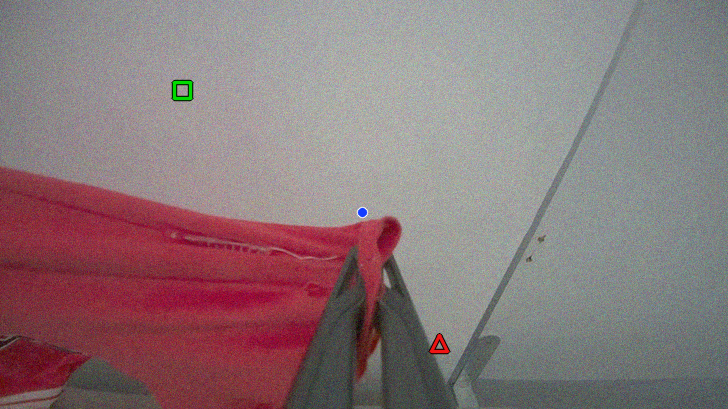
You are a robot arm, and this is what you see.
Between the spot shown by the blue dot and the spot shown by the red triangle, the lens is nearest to the spot shown by the blue dot.
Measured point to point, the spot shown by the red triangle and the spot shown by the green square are 43.1 cm apart.
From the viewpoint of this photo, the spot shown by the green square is 21.0 cm away.
